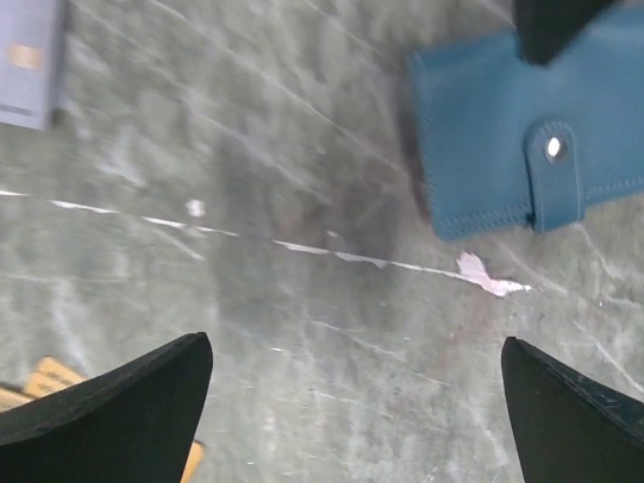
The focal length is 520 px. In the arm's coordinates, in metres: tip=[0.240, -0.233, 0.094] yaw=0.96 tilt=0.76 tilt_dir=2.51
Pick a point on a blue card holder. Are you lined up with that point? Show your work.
Blue card holder: at (545, 136)
Going straight down, the gripper lands at: (358, 302)
Offset right in the image: about 0.073 m
Offset up in the image: about 0.070 m
Image right, in the arm's axes = (cos(yaw), sin(yaw)) = (cos(0.96), sin(0.96)) = (0.574, 0.819)
Image up, in the arm's axes = (-sin(yaw), cos(yaw)) = (-0.819, 0.574)
Move = offset right * image right + offset up * image up = 0.073 * (0.574, 0.819) + 0.070 * (-0.819, 0.574) = (-0.015, 0.100) m
Goal = tip + move = (0.240, -0.233) + (-0.015, 0.100) = (0.225, -0.133) m
Distance to move = sqrt((-0.015)^2 + 0.100^2) = 0.101 m
Lined up (within 0.02 m)? 0.101 >= 0.02, so no
